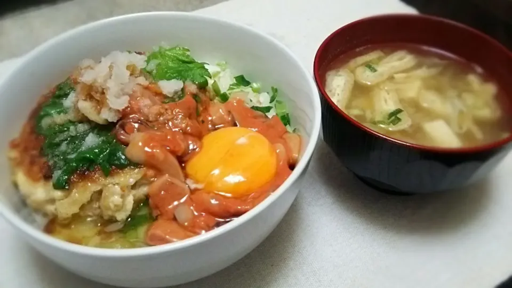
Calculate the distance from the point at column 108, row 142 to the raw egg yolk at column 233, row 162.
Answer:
5.5 cm
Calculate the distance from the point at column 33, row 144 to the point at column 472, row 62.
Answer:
23.0 cm
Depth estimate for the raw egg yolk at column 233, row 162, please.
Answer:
31.6 cm
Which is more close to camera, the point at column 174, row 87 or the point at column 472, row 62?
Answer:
the point at column 174, row 87
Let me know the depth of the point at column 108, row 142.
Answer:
31.7 cm
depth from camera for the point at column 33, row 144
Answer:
32.8 cm
